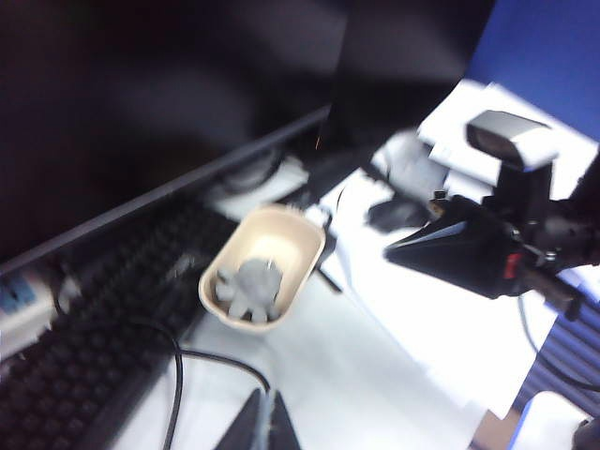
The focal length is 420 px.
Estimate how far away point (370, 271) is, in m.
0.656
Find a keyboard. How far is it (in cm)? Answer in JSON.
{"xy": [73, 386], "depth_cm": 44.2}
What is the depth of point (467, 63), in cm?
83.4
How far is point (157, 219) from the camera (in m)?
0.590
